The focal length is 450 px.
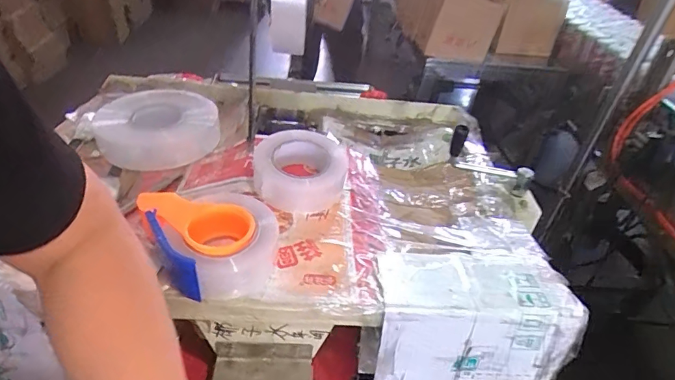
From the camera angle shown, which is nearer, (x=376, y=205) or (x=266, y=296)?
(x=266, y=296)

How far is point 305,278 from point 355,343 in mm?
184

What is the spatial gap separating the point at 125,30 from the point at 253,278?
84.36 inches

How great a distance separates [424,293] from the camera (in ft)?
1.692

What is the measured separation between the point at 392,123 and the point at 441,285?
0.420m

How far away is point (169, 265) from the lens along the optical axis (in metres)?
0.475

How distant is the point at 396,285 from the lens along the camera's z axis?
0.525m

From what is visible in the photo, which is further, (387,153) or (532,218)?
(387,153)

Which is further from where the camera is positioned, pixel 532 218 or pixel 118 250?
pixel 532 218

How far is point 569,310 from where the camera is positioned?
1.639 ft

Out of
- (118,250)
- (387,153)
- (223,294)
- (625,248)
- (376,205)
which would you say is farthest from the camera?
(625,248)

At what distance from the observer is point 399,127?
85.8 cm

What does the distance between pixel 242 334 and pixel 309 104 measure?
44.9cm

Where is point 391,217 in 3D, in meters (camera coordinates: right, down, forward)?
(0.075, 0.038, 0.625)

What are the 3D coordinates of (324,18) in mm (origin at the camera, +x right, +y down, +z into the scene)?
(-46, -585, 1542)

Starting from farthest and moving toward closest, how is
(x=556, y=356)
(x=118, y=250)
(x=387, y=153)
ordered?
1. (x=387, y=153)
2. (x=556, y=356)
3. (x=118, y=250)

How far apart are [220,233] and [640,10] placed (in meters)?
1.749

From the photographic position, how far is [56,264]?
0.345 meters

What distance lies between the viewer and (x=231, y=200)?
0.527m

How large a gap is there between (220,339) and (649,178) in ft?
3.224

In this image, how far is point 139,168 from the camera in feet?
2.204

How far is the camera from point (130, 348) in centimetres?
34.8

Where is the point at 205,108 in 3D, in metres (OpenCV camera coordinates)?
(-0.215, -0.132, 0.735)
